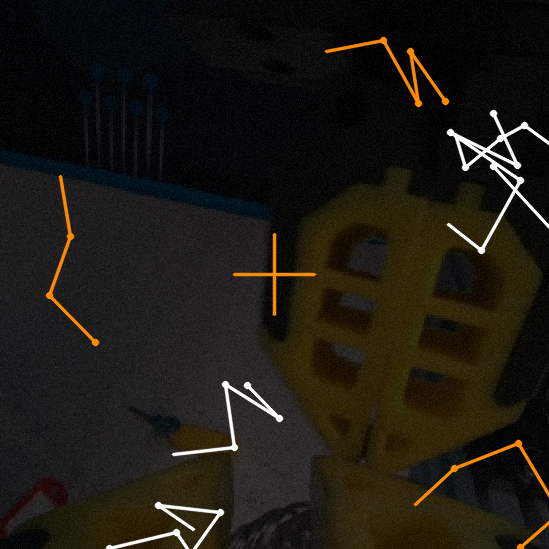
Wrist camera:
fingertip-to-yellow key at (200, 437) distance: 10.0 inches
